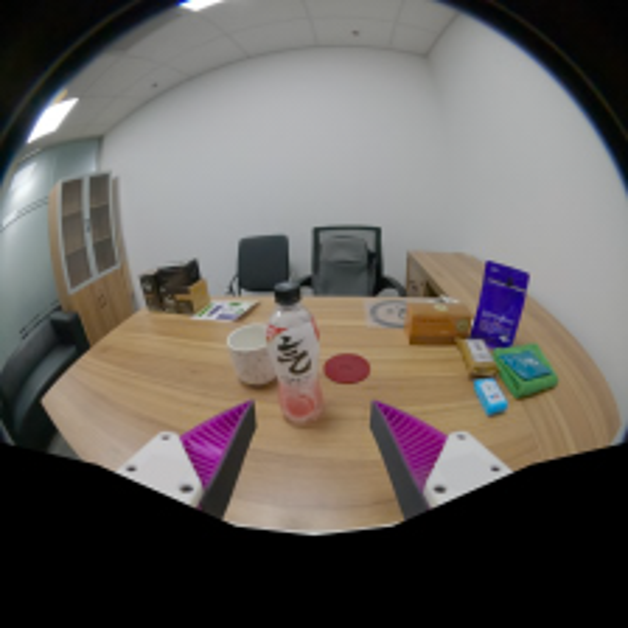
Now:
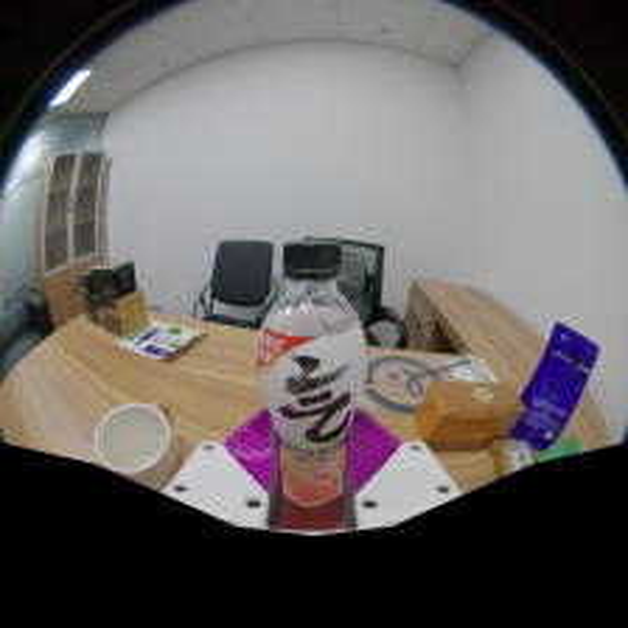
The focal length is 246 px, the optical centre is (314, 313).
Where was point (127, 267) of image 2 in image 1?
[193, 263]
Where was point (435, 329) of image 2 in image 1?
[426, 288]
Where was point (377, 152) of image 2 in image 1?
[365, 147]
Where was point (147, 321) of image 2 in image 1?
[209, 301]
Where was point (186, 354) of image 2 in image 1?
[251, 315]
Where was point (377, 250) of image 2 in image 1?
[374, 231]
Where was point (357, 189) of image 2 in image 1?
[352, 180]
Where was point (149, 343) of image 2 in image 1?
[219, 313]
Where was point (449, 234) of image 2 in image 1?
[437, 209]
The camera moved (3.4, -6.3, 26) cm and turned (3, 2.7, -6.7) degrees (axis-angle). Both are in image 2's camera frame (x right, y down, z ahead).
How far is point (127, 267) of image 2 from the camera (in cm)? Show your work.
Match in image 1: (193, 263)
Lens distortion: too large to triangulate
Depth ≈ 42.9 cm
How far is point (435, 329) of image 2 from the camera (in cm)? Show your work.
Match in image 1: (426, 288)
Lens distortion: too large to triangulate
Depth ≈ 82.2 cm
